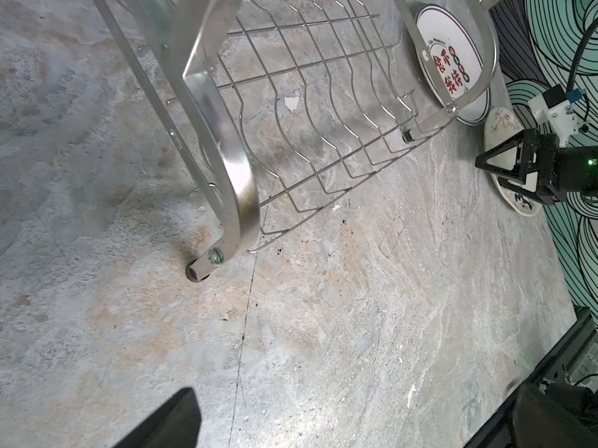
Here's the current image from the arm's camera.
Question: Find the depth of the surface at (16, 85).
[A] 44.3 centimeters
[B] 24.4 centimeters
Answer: [B] 24.4 centimeters

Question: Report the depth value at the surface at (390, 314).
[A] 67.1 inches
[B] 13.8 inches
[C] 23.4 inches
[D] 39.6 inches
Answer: [B] 13.8 inches

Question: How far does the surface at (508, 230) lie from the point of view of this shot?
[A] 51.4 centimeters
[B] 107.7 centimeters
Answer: [A] 51.4 centimeters

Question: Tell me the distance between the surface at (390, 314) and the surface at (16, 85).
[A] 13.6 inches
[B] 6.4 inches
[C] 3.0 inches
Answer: [A] 13.6 inches

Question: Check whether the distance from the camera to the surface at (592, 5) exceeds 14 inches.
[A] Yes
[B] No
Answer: [A] Yes

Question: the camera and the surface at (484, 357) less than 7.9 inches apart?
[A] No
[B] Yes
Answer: [A] No

